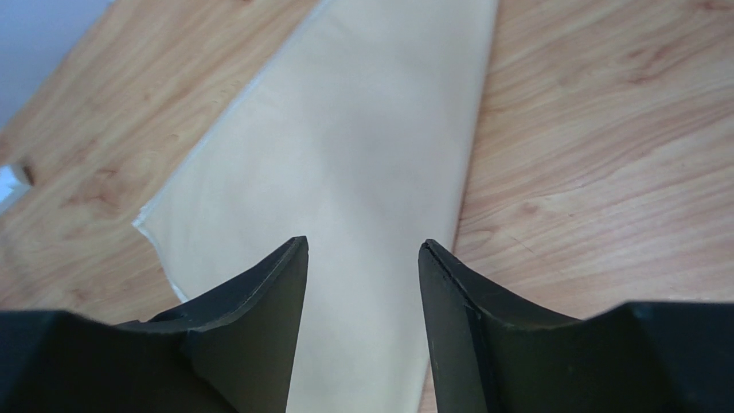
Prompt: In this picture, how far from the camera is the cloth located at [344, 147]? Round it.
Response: About 0.29 metres.

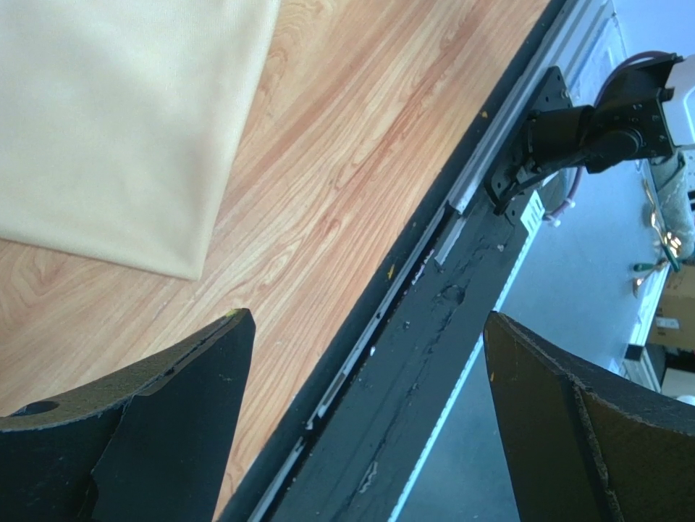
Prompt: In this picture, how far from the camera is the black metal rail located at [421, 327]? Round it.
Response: About 0.42 metres.

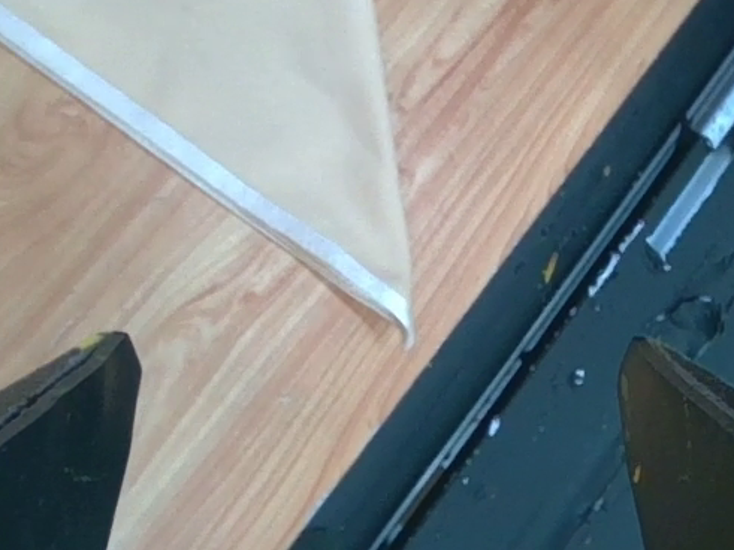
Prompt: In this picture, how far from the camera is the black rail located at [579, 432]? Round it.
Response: About 0.41 metres.

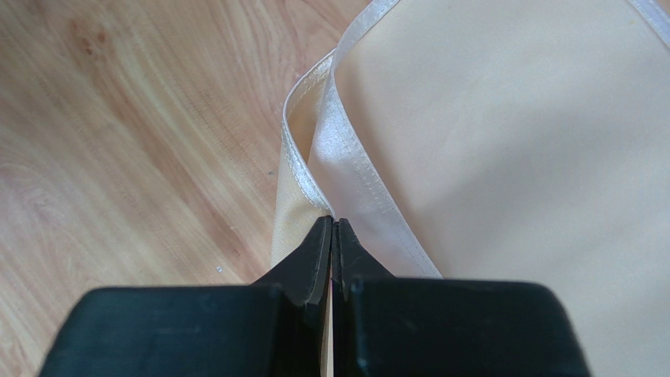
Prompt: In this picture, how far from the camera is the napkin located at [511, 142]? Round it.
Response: About 0.15 metres.

